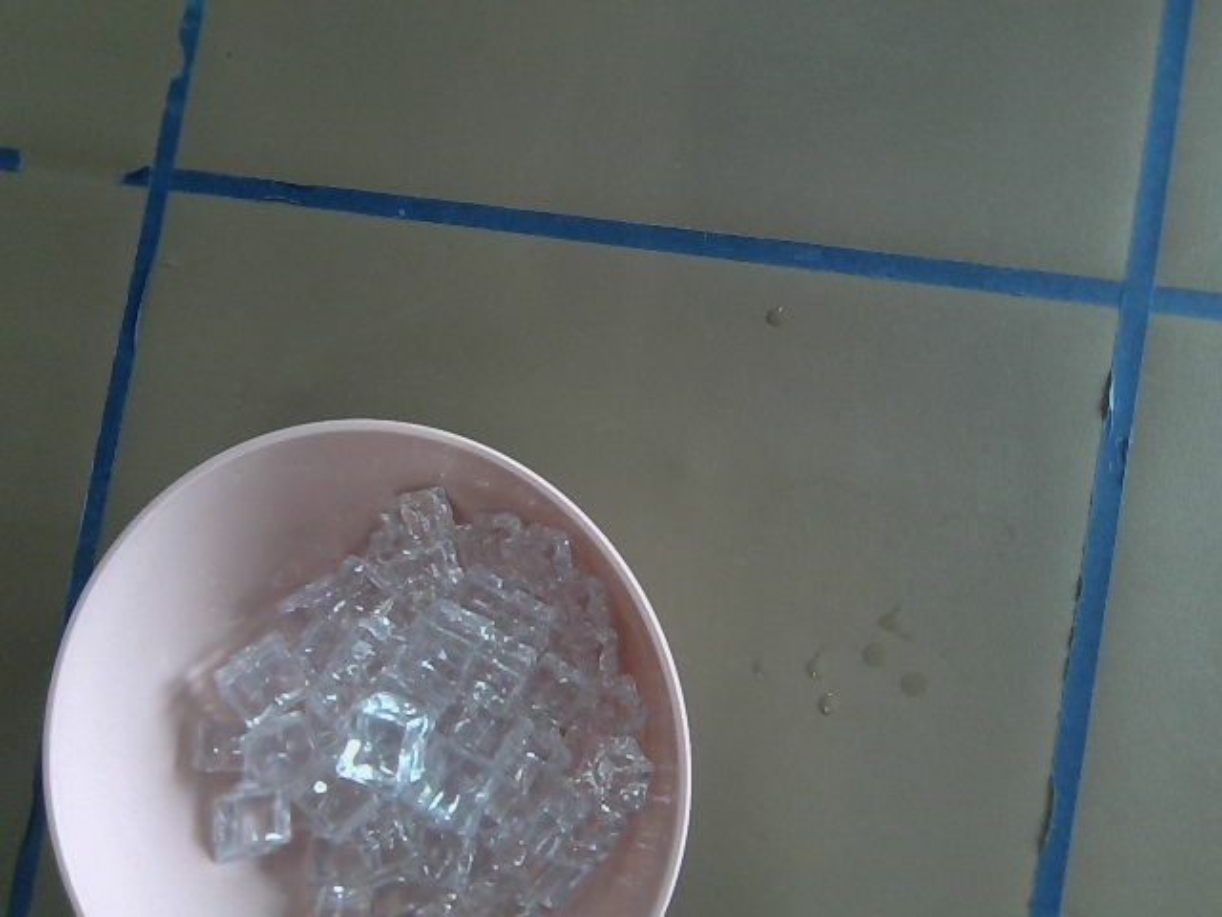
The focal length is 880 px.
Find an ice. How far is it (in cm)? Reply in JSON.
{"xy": [252, 812], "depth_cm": 32.0}
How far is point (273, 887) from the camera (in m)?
0.322
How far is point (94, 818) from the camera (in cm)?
28.5
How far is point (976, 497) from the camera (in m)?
0.332
